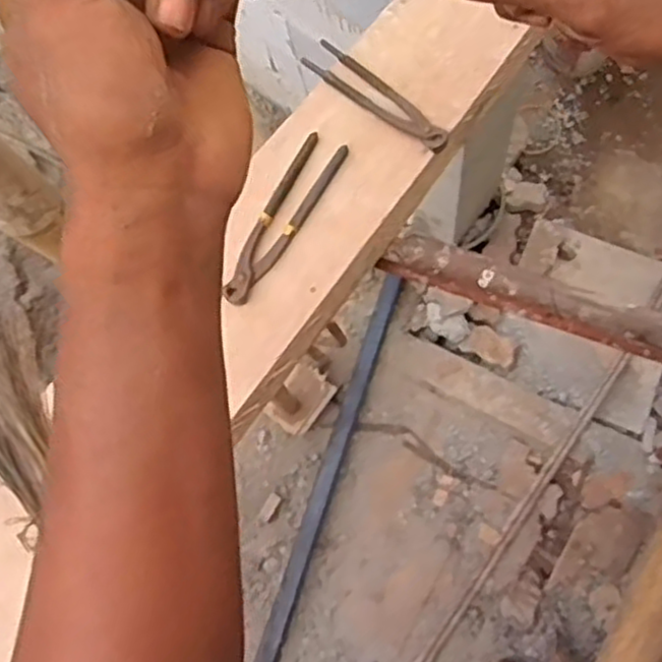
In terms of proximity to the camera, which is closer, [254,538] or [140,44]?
[140,44]

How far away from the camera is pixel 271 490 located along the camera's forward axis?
2638mm

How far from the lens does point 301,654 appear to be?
2.617 m

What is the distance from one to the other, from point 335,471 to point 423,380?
0.447 meters

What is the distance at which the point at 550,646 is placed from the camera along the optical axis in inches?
96.48

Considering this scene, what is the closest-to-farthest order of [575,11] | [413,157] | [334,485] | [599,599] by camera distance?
[575,11] → [413,157] → [599,599] → [334,485]

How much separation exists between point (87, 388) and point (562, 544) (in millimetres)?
2633

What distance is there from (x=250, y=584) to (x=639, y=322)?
81.24 inches

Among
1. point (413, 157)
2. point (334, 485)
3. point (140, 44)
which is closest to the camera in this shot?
point (140, 44)

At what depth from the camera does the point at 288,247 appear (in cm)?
84.5

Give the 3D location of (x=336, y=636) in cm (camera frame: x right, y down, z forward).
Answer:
(4.4, 100.1, 265.1)

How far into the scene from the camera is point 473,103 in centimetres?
86.9

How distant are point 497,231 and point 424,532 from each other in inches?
46.15

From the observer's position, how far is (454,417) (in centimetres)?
270.4

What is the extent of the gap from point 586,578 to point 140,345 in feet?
8.348

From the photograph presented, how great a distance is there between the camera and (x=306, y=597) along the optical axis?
2687mm

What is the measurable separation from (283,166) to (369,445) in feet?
6.555

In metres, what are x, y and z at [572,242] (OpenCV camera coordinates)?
(0.973, -0.352, 2.758)

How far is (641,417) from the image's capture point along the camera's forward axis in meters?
2.642

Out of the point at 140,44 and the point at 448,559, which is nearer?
the point at 140,44

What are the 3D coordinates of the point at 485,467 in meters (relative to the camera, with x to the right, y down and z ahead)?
(0.573, 0.483, 2.656)

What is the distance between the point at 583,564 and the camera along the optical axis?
8.185 feet

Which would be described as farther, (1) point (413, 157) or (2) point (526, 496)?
(2) point (526, 496)
